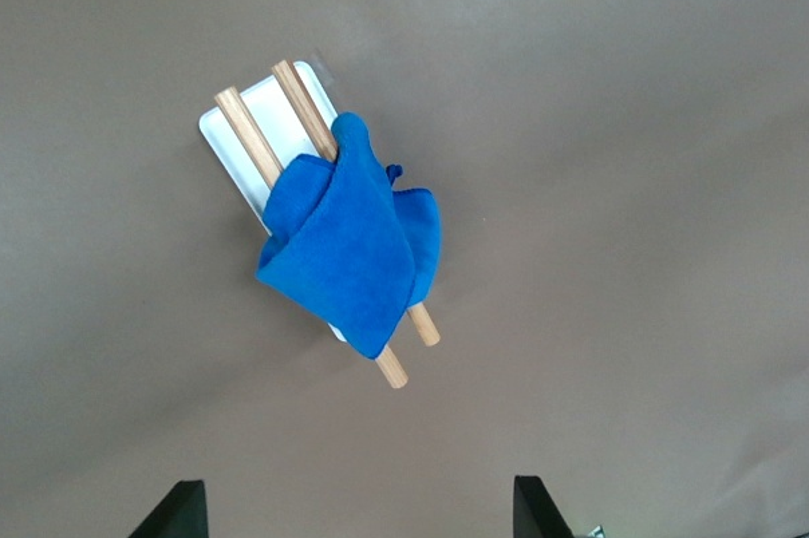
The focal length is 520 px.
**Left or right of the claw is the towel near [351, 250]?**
Easy: left.

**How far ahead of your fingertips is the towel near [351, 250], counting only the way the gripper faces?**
7.7 in from the fingertips.

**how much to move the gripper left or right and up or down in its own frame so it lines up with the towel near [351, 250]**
Move 0.8 in to the left and 2.9 in up.

